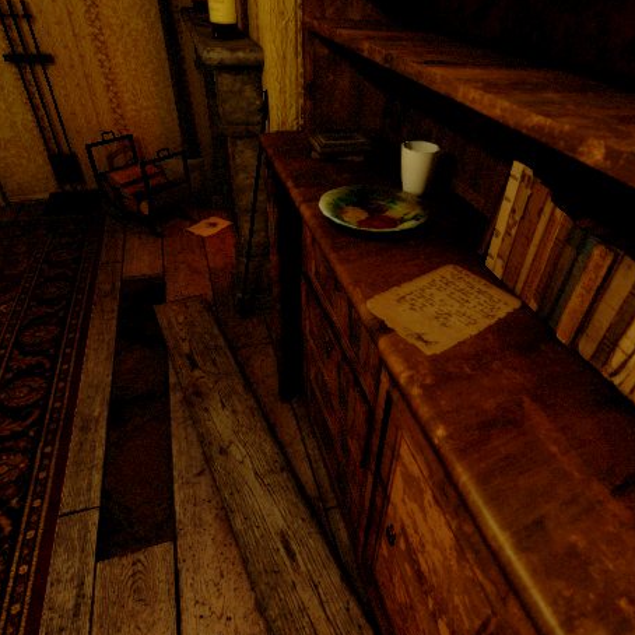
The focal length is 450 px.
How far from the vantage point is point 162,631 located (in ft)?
4.22

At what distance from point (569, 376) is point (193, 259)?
2.52m

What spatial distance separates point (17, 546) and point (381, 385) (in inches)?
52.8

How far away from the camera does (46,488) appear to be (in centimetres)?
164

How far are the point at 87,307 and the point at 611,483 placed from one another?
8.21 ft

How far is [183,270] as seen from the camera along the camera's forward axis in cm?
280

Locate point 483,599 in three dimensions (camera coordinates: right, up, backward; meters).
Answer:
(0.25, -0.43, -0.65)

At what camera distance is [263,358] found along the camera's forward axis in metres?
2.18

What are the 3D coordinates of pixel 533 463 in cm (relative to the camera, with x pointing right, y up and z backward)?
(31, -21, -61)

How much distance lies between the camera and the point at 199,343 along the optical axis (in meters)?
2.20

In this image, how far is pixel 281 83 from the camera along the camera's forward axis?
1741mm

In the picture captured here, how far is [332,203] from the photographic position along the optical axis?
1.24 metres

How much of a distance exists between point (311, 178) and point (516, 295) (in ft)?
2.60

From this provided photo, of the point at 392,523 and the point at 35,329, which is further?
the point at 35,329

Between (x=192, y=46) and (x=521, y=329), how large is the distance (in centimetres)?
322

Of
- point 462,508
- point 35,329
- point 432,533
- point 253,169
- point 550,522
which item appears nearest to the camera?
point 550,522

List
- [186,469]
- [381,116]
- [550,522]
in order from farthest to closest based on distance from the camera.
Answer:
[381,116] > [186,469] > [550,522]

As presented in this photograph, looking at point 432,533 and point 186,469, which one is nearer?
point 432,533

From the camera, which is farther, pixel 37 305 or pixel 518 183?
pixel 37 305

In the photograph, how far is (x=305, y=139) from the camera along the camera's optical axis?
1787 millimetres

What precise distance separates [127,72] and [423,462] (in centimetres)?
338

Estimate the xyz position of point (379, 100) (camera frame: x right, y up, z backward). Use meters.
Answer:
(0.25, 0.86, -1.78)

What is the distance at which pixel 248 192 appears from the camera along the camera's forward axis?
7.10ft
